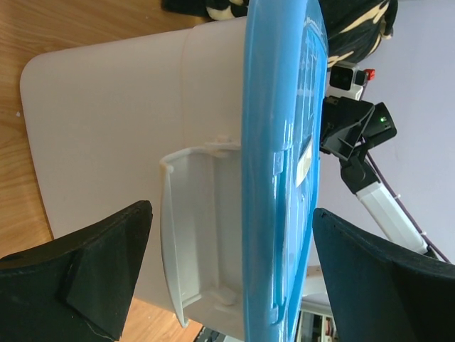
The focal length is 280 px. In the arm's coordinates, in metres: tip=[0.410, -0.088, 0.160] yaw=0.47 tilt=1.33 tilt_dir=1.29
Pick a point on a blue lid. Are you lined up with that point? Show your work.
Blue lid: at (286, 39)
Where the gripper would land if lowered vertically: (97, 194)
Gap right in the image ≈ -0.037 m, after correcting for the viewing angle (in raw pixels, the point is right of the landing spot)
Gap up in the image ≈ 0.070 m
Image right, in the arm's axes = (cos(yaw), sin(yaw)) = (cos(0.47), sin(0.47)) = (0.892, 0.453)
Image up, in the arm's axes = (-sin(yaw), cos(yaw)) = (-0.453, 0.892)
Move = gap right × image right + gap up × image up = -0.037 × (0.892, 0.453) + 0.070 × (-0.453, 0.892) = (-0.065, 0.046) m
Target = tip + move = (0.410, -0.088) + (-0.065, 0.046) = (0.345, -0.042) m
Distance to move = √((-0.065)² + 0.046²) = 0.080 m
Lined up (within 0.02 m)? 0.080 ≥ 0.02, so no
